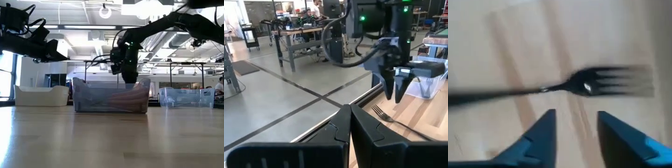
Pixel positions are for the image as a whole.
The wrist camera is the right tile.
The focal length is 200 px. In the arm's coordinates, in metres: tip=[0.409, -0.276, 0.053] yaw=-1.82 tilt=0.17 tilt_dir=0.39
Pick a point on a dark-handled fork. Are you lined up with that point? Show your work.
Dark-handled fork: pixel (547, 89)
Going straight down, the gripper lands at: (583, 92)
Gap right in the picture ≈ -0.029 m
Gap up in the picture ≈ 0.001 m
Picture right, in the arm's axes = (cos(yaw), sin(yaw)) = (cos(-1.82), sin(-1.82)) = (-0.247, -0.969)
Picture up, in the arm's axes = (-sin(yaw), cos(yaw)) = (0.969, -0.247)
Move = gap right · picture right + gap up · picture up = -0.029 · (-0.247, -0.969) + 0.001 · (0.969, -0.247) = (0.008, 0.028) m
New position = tip + move = (0.409, -0.276) + (0.008, 0.028) = (0.417, -0.248) m
Distance to move = √(0.008² + 0.028²) = 0.029 m
Lined up (within 0.02 m)? 0.029 ≥ 0.02, so no
